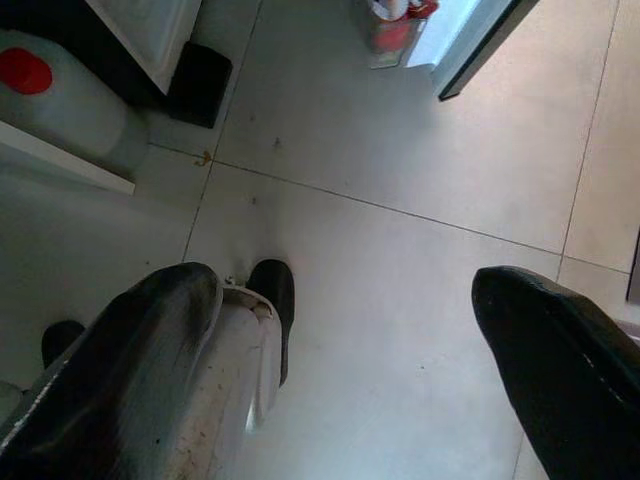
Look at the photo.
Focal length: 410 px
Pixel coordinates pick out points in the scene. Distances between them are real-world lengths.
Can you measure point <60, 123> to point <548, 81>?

Approx. 719 mm.

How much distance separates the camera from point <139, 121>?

Approx. 633 mm.

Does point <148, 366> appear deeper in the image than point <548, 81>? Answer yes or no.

No.

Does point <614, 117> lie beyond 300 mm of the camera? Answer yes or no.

Yes.

